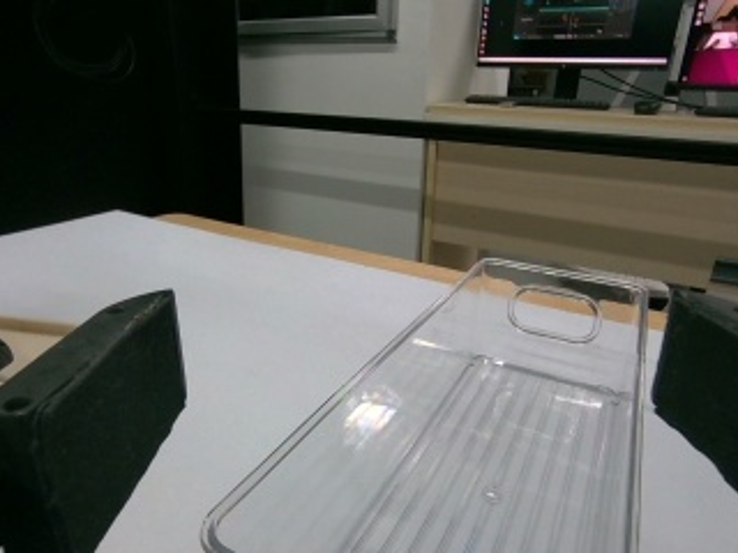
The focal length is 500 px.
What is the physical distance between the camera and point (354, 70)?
60.06 inches

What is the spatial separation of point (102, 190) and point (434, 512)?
1.53 meters

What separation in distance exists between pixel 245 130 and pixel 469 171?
2.779 feet

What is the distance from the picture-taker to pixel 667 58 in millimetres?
1480

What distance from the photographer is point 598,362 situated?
0.985 ft

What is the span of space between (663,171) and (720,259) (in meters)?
0.26

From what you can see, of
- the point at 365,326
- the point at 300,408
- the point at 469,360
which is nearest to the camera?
the point at 300,408

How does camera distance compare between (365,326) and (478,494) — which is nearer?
(478,494)

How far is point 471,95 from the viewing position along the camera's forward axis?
1.64 m

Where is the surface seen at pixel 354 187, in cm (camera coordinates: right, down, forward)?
(-5.0, -29.8, 168.1)

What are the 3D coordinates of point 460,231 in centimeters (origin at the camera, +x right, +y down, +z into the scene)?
(28.8, -14.2, 158.1)

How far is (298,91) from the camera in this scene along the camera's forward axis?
164.3 cm

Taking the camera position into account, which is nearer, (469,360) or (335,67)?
(469,360)

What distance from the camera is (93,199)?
145.4cm

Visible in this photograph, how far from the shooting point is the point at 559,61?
5.334 ft

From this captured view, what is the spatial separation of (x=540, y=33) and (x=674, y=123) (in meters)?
0.65

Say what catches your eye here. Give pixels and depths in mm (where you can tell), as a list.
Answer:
- wooden bench (626, 194): 1304 mm
- clear case (485, 441)

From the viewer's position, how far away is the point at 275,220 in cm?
190.1
